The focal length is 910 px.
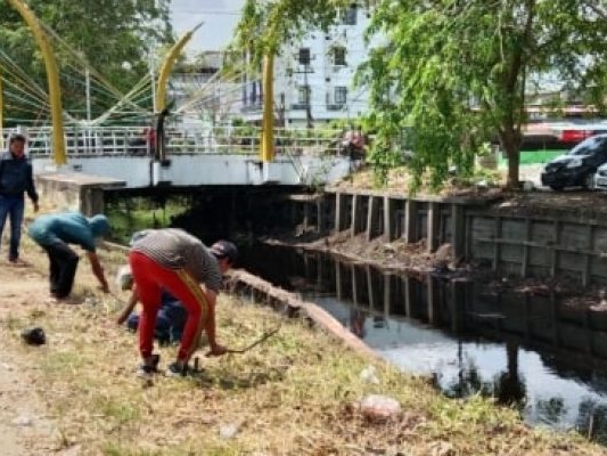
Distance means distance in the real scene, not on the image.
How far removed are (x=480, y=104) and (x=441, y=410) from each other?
12667 mm

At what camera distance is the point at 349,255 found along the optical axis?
82.2 feet

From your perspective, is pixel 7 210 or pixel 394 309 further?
pixel 394 309

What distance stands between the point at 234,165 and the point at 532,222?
11.0 m

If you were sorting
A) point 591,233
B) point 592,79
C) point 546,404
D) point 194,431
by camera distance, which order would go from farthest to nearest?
point 592,79, point 591,233, point 546,404, point 194,431

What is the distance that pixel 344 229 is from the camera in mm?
27038

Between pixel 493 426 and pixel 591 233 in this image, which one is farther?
pixel 591 233

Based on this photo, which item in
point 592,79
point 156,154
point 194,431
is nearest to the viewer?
point 194,431

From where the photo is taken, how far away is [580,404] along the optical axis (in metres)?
11.1

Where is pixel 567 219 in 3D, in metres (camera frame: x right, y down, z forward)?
(5.40, -0.17, 18.73)

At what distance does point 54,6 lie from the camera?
116 feet

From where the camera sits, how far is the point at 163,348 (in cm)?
751

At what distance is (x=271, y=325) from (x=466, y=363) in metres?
4.91

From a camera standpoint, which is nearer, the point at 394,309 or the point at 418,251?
the point at 394,309

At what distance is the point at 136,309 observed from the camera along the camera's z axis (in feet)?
29.0

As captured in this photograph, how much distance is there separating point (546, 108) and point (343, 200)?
6393 millimetres

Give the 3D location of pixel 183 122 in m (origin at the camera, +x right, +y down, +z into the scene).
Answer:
(-4.06, -3.58, 30.79)

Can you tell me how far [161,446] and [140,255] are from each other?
155cm

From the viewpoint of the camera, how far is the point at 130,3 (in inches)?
1468

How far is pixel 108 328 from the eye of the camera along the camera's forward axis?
26.9ft

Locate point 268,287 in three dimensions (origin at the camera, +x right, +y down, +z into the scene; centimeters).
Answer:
(-50, 84, 1279)

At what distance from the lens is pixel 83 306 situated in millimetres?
9128

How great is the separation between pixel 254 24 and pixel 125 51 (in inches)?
631
